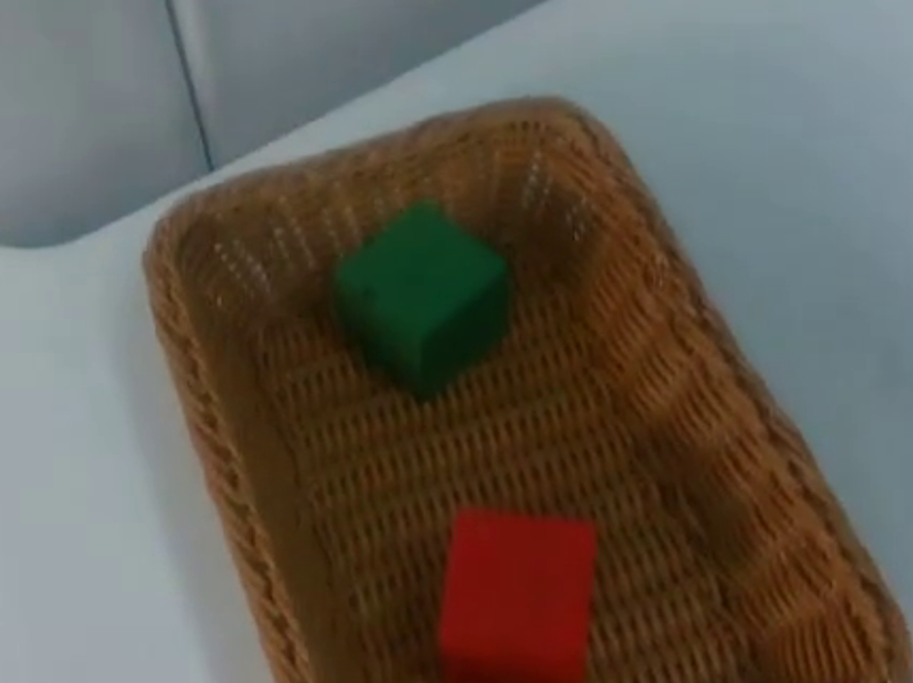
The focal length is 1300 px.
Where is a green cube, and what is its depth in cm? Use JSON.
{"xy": [424, 296], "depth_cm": 49.5}
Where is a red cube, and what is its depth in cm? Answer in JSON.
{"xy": [518, 573], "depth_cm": 43.7}
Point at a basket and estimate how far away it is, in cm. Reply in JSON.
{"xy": [750, 662], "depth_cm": 46.9}
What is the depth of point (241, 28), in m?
0.595
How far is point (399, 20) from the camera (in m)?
0.646
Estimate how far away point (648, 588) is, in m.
0.486
